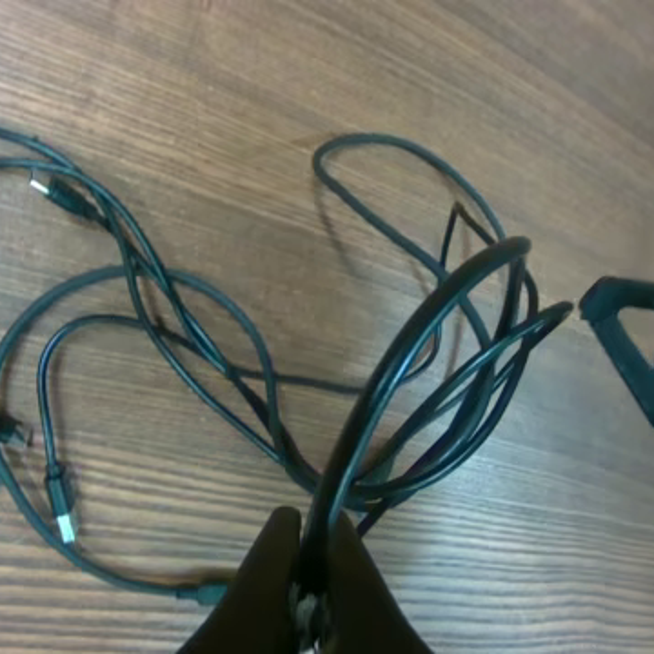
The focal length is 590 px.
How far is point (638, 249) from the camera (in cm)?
42.1
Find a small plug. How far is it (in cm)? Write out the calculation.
Position in the image: (62, 498)
Edge pixels: (54, 466), (71, 542)
Size in pixels = √((71 − 54)² + (542 − 466)²) = 78 px
Real size ≈ 3.2 cm
Depth = focal length × real size ÷ size in pixels = 590 × 3.2 ÷ 78 = 24.2 cm
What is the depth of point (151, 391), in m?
0.264
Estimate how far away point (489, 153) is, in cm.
35.5
